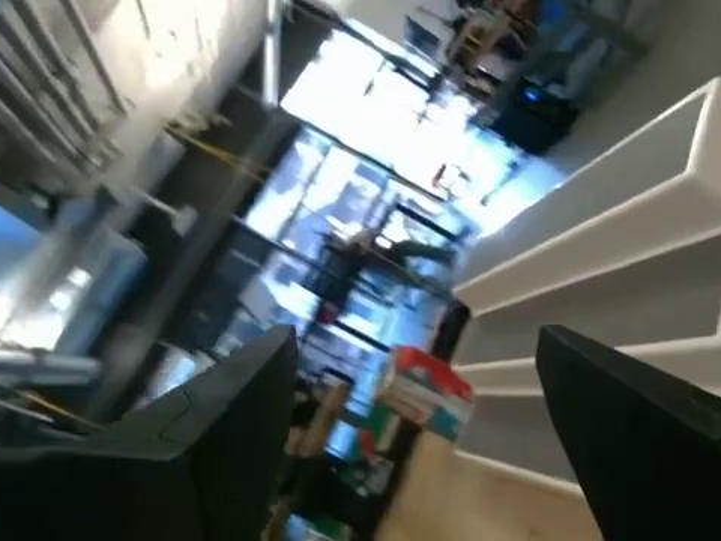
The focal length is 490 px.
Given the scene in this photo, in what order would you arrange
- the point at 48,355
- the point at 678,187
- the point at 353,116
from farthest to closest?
the point at 353,116, the point at 48,355, the point at 678,187

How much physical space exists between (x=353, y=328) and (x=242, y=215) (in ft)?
4.331

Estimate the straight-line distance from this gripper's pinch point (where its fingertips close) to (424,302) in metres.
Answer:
3.910

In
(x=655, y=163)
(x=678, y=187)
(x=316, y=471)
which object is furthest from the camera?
(x=316, y=471)

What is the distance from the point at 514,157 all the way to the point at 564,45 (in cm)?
90.2

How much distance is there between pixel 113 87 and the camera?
3.091m

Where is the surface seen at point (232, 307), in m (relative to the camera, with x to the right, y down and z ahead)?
(-1.044, 0.300, 4.060)

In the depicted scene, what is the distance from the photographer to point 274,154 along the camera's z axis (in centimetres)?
421.5

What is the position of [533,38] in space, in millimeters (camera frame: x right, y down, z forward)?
(1151, -1539, 3169)

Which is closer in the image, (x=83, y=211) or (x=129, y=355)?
(x=83, y=211)

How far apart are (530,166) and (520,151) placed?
163 millimetres

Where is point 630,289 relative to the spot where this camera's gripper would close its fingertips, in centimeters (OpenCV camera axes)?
(15.5, -0.6, 19.2)

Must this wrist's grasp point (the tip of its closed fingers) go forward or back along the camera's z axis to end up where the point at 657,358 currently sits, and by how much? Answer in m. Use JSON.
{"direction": "forward", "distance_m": 0.147}

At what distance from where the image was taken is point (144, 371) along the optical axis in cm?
401.6

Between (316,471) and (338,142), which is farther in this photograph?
(338,142)

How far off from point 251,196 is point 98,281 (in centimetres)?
134.6

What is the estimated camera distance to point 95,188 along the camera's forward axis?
3434mm

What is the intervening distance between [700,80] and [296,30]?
3363mm

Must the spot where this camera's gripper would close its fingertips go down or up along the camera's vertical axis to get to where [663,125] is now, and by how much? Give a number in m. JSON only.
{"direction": "up", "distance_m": 0.106}

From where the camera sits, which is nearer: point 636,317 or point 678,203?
point 678,203

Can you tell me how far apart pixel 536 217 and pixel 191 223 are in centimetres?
404.7

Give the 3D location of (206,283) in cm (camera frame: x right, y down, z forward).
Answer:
(-125.7, 10.4, 408.1)

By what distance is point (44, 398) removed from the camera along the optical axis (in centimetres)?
375.5

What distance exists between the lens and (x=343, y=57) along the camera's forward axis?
4.331m

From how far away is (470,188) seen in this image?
4.117 m

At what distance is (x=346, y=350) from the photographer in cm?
397.5

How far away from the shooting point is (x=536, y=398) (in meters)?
0.404
